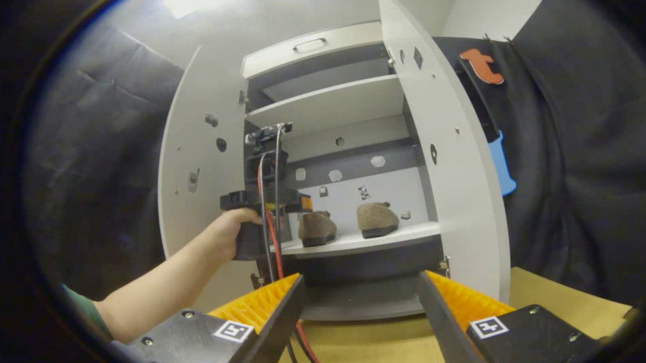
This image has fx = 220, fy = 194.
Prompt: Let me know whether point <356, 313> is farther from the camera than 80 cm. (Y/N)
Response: N

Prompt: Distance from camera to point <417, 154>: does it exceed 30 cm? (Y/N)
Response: Y

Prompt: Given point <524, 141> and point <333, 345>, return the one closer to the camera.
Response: Point <333, 345>, by the look of it.

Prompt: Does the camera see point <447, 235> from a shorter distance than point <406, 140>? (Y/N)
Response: Y

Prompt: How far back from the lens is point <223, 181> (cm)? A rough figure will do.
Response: Looks like 47 cm.

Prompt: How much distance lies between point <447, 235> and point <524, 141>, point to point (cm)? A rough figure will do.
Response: The distance is about 74 cm.

